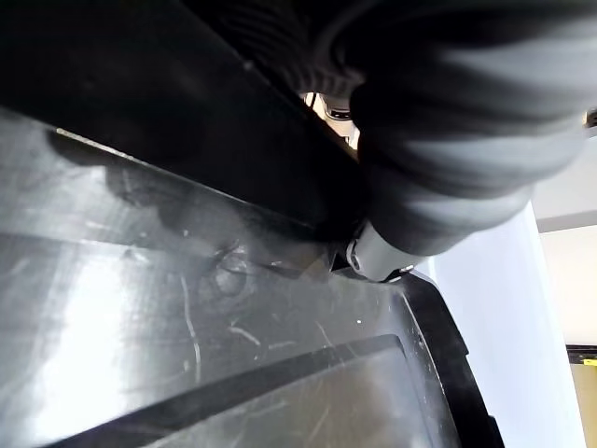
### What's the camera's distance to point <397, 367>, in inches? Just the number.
6.5

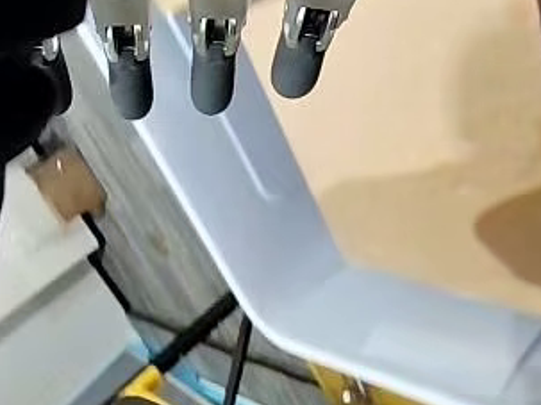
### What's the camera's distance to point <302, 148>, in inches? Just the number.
19.2

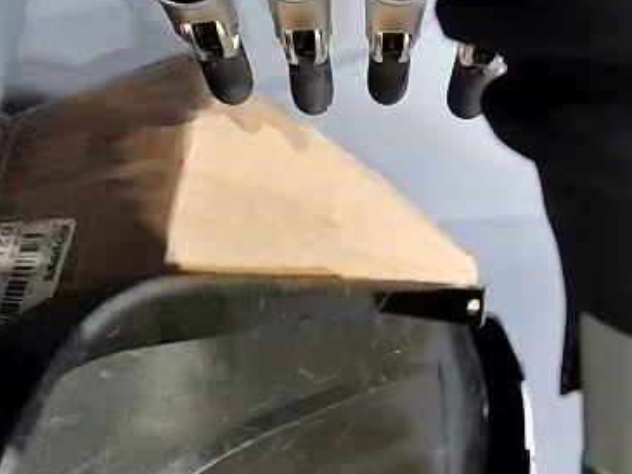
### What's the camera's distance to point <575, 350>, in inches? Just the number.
2.6

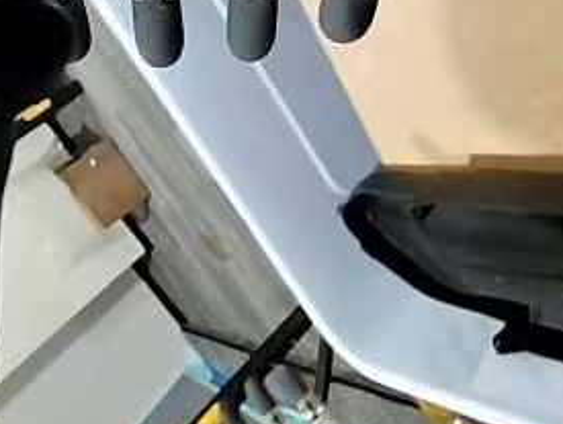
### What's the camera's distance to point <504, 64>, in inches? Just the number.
13.7

